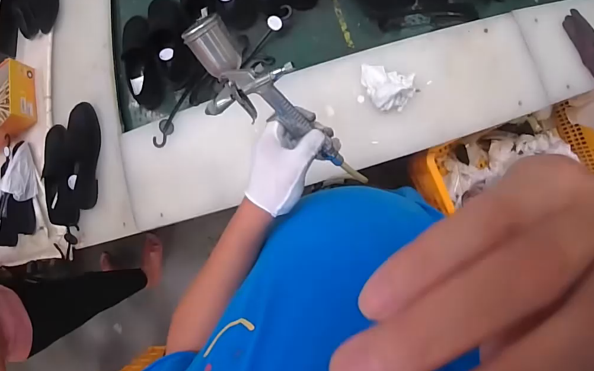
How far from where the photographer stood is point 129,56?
30.74 inches

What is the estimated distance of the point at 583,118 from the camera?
33.44 inches

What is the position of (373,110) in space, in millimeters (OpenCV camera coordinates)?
(154, -150, 709)

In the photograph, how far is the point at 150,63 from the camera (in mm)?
783

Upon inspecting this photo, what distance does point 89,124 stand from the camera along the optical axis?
30.78 inches

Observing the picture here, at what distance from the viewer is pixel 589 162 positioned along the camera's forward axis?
2.986ft

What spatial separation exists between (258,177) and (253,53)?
1.532 ft

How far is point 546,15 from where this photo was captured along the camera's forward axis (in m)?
0.635

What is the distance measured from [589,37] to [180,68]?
975 millimetres

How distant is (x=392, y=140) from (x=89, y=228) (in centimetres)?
74.1

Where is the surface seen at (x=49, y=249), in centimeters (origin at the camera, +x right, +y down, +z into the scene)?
(-67.6, 19.6, 81.2)

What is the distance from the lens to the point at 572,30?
2.007ft

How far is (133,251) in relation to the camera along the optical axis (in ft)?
5.117

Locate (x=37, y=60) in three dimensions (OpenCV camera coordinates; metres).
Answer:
(-0.765, -0.320, 0.805)

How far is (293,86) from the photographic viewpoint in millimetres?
732
